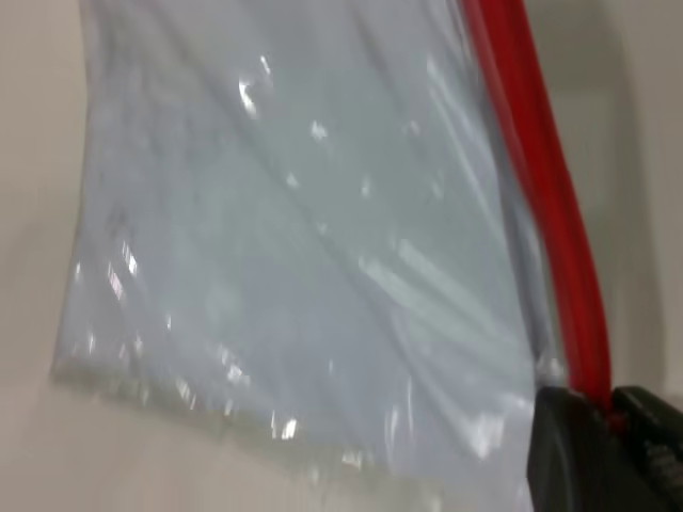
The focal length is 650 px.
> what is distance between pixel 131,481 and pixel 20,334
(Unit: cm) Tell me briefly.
Estimated: 9.0 cm.
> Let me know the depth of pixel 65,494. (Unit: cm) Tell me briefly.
24.5 cm from the camera.
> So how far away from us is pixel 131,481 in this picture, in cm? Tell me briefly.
Roughly 23.0 cm from the viewpoint.
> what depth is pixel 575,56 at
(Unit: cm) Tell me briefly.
It's roughly 18.1 cm from the lens.
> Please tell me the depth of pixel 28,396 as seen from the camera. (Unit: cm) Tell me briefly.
The depth is 26.7 cm.
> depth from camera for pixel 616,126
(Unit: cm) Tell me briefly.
Looks like 17.1 cm.
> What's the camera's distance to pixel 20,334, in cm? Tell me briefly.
Maybe 27.6 cm.
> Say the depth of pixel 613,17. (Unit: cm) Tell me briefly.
17.8 cm, roughly.
